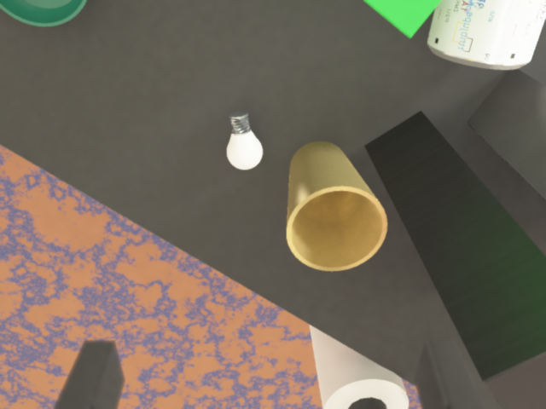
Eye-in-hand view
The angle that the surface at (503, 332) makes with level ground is 90°.
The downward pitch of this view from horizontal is 59°.
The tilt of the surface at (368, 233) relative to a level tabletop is 84°.
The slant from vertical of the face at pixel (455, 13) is 31°.
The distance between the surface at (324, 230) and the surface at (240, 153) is 0.08 m.
